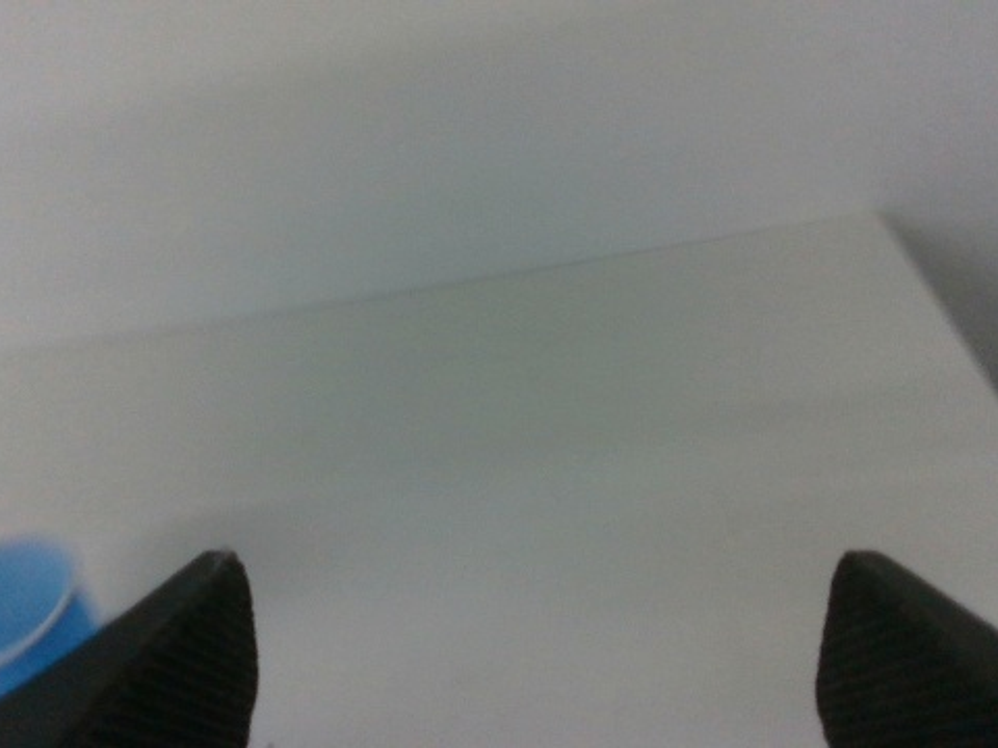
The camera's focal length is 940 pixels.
The Euclidean distance from the gripper fingertips to the cup is 14 in.
